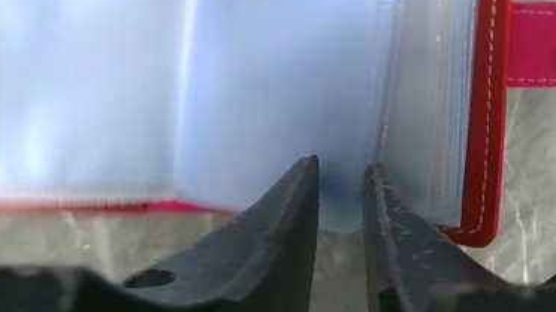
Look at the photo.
- Is the card holder at (226, 18) less than 6.7 cm from where the fingers end? (Y/N)
- Y
